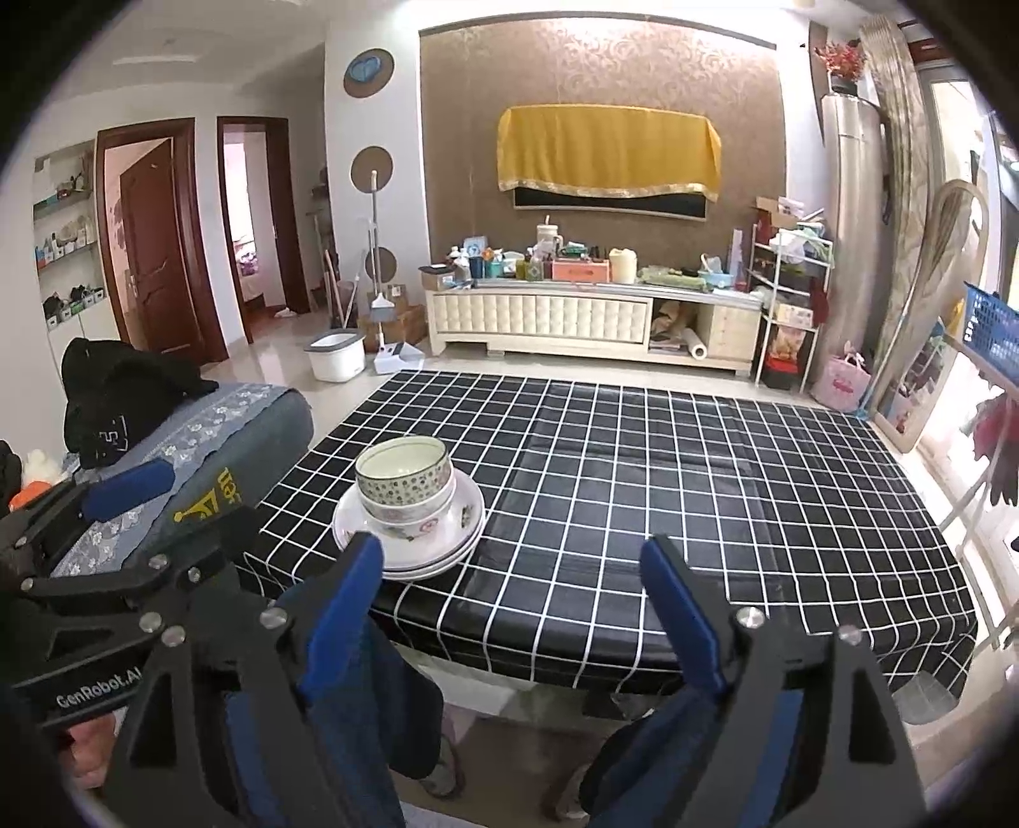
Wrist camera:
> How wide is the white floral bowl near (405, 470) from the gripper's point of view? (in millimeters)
~100mm
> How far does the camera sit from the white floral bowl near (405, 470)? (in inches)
~15in
